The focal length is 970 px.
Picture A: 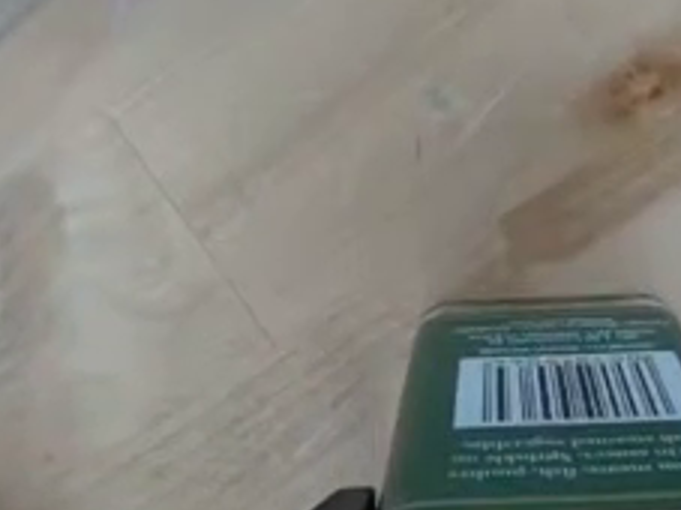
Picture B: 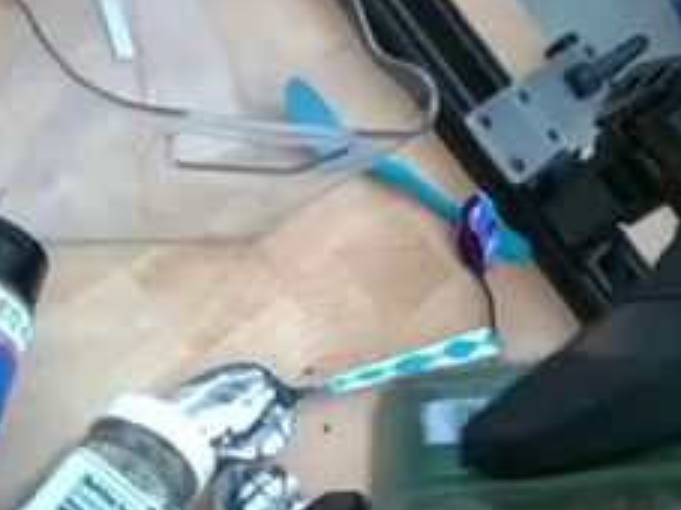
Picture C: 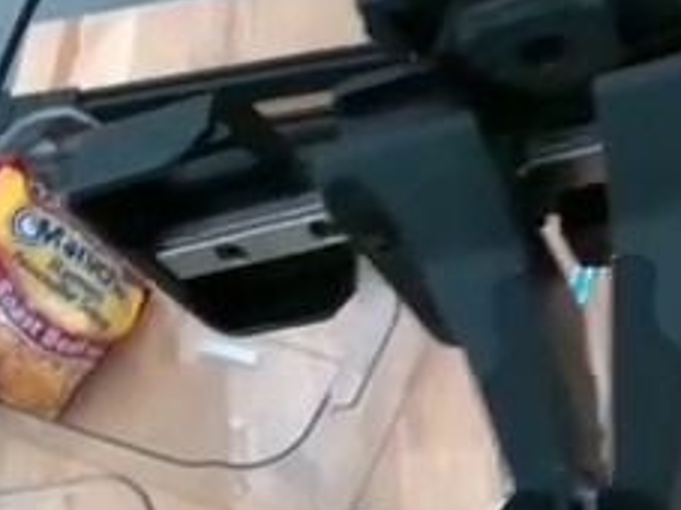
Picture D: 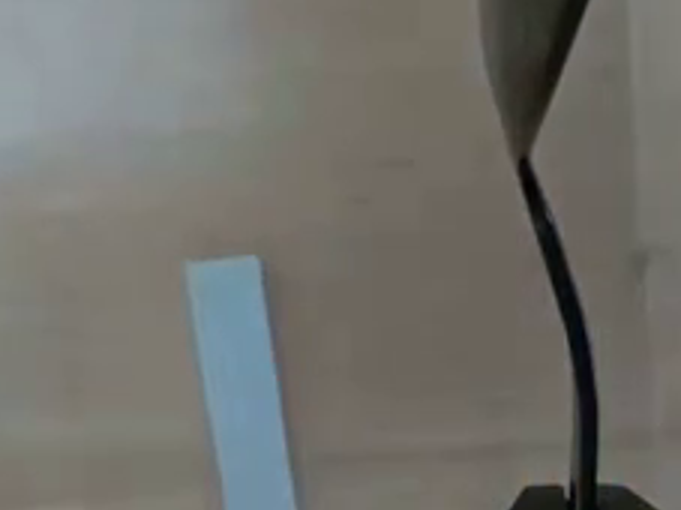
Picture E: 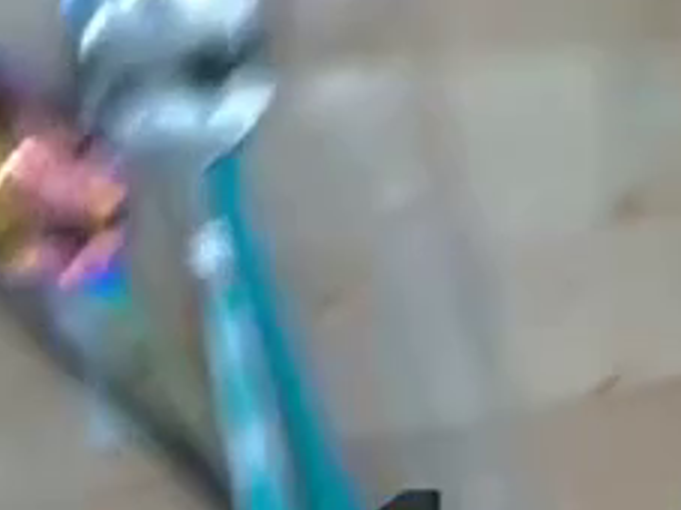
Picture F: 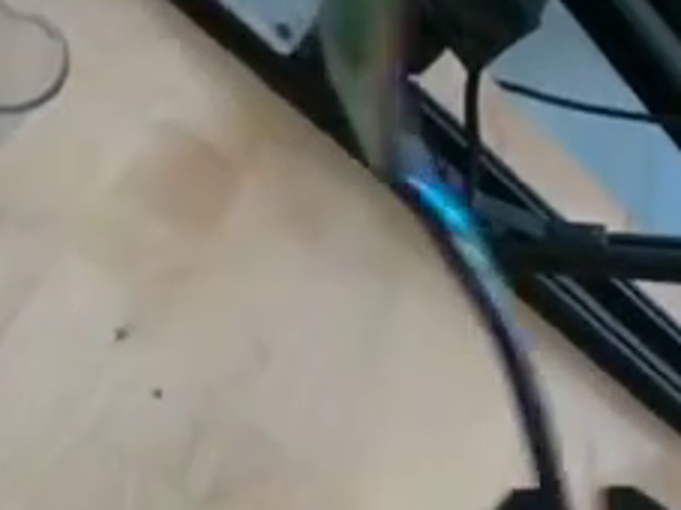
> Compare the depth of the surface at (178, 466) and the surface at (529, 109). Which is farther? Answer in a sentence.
Ranking the surface at (178, 466) and the surface at (529, 109) by depth, the farther comes out as the surface at (529, 109).
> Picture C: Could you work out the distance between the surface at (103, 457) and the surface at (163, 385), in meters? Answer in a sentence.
The surface at (103, 457) and the surface at (163, 385) are 0.052 m apart.
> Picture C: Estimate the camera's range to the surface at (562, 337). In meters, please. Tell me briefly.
The camera depth at the surface at (562, 337) is 0.148 m.
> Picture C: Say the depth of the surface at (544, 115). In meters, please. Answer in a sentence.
Relative to the camera, the surface at (544, 115) sits at a depth of 0.164 m.
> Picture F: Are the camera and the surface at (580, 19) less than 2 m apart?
Yes
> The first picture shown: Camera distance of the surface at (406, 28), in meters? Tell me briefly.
The surface at (406, 28) sits 0.153 m from the camera.
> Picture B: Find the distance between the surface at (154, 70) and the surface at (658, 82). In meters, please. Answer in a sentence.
The direct distance between the surface at (154, 70) and the surface at (658, 82) works out to 0.260 m.
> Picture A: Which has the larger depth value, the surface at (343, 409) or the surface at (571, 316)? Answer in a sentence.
For the surface at (343, 409) versus the surface at (571, 316), the deeper object is the surface at (343, 409).
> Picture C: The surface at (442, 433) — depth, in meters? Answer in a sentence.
Along the camera's viewing axis, the surface at (442, 433) is 0.515 m out.
